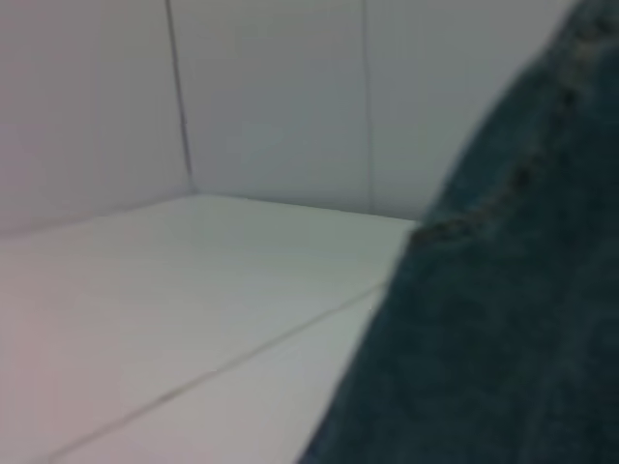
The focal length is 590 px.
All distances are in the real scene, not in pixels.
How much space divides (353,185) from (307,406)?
52.7 cm

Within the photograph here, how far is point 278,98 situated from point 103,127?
281 mm

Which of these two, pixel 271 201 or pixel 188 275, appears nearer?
pixel 188 275

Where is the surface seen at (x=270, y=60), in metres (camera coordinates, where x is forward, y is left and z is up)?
(0.894, 0.050, 0.264)

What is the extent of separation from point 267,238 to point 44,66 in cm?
42.2

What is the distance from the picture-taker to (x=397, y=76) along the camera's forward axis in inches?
30.26

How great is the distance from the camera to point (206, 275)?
0.636 meters

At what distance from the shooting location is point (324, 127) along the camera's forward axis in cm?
86.5

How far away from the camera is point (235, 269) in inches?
25.59

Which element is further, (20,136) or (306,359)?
(20,136)

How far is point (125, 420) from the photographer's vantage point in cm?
37.4

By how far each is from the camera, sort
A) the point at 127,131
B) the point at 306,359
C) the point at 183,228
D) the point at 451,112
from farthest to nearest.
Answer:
the point at 127,131
the point at 183,228
the point at 451,112
the point at 306,359

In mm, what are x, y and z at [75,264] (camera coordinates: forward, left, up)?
(718, 275, -36)

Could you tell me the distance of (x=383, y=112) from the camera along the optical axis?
0.797 meters

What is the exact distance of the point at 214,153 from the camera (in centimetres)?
102.5

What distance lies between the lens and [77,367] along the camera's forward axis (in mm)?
450

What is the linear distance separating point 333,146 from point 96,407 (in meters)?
0.563

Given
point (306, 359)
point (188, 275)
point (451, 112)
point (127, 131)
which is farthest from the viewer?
point (127, 131)

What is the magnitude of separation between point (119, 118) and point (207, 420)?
2.301 feet

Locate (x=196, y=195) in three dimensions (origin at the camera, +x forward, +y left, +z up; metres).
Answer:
(1.076, 0.194, 0.072)

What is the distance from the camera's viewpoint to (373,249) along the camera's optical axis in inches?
26.54

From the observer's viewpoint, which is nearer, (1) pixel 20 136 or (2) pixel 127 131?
(1) pixel 20 136

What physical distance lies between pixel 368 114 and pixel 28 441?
0.596 m
